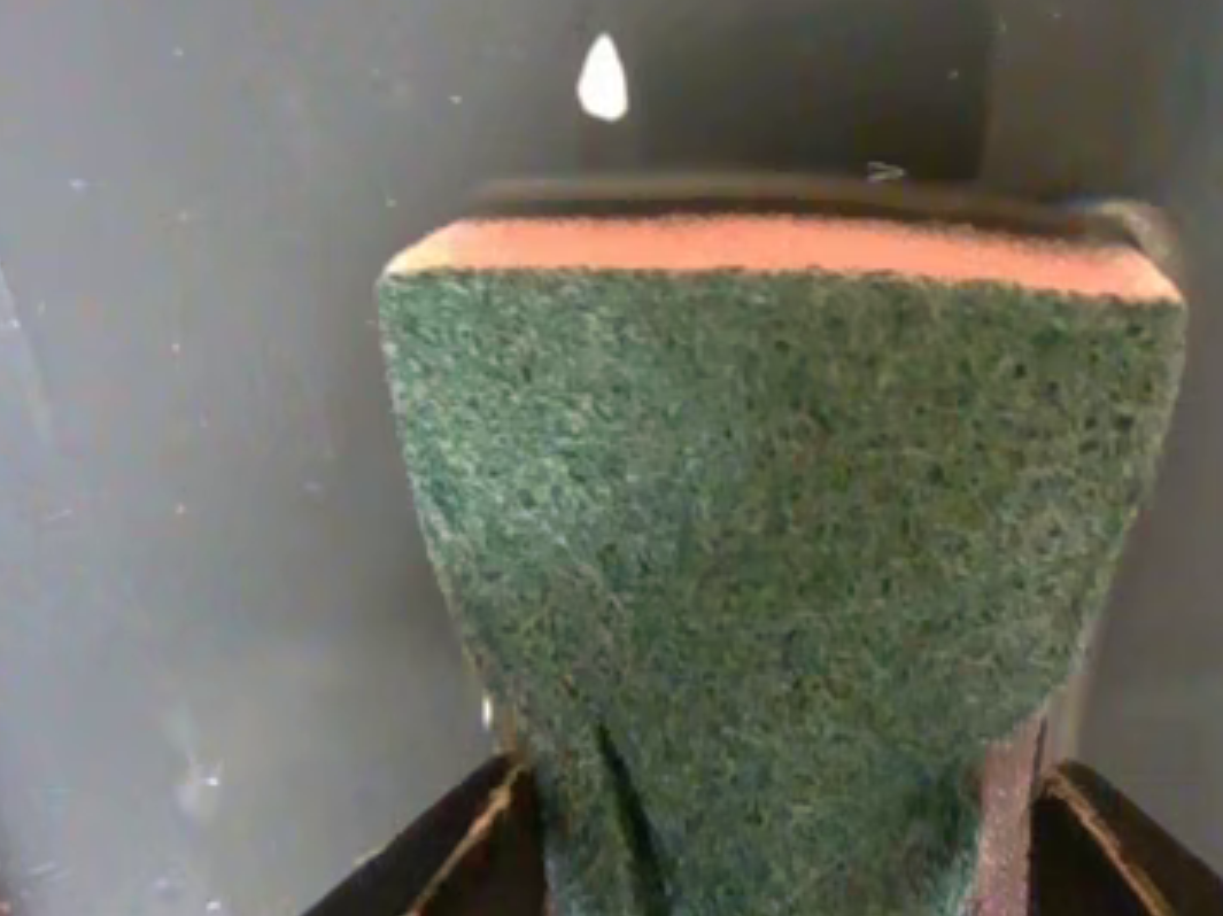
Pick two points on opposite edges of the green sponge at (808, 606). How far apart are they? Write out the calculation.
Real size ≈ 4.5 cm
Edge pixels: (449, 606), (1100, 606)
Size in the image = 1100 - 449 = 651 px
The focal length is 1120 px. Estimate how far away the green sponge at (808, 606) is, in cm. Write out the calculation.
Distance = focal length × real size / size in the image = 1120 × 4.5 / 651 = 7.7 cm
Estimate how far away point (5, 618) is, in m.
0.104
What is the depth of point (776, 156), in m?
0.092
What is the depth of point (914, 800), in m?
0.079
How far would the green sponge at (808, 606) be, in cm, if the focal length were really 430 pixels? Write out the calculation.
Distance = focal length × real size / size in the image = 430 × 4.5 / 651 = 3.0 cm
